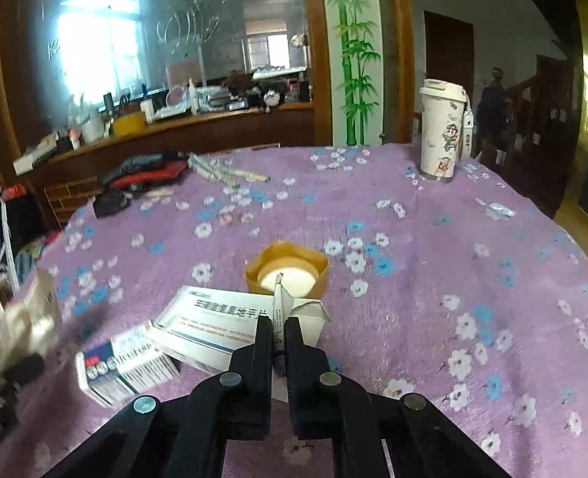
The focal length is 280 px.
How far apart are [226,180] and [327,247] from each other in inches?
10.33

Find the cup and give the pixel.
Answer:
[287,275]

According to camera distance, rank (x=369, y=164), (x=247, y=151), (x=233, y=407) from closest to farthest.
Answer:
(x=233, y=407)
(x=369, y=164)
(x=247, y=151)

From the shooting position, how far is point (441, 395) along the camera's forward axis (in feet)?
0.52

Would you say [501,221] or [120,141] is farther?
[120,141]

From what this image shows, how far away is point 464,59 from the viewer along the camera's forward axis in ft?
10.18

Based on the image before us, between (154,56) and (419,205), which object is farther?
(154,56)

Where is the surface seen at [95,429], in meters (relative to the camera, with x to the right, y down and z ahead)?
(-0.153, 0.148, 0.132)

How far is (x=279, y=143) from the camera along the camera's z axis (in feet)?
2.44

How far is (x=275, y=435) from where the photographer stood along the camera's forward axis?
0.15 metres

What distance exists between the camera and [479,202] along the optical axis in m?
0.39

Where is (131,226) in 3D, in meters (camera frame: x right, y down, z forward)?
(-0.253, -0.023, 0.376)

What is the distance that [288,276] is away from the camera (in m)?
0.26

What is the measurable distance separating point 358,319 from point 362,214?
0.588ft

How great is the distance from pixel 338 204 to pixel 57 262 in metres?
0.44

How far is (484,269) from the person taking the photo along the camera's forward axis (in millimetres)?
259

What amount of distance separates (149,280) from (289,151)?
43.3 cm

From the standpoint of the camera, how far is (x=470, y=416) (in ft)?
0.45
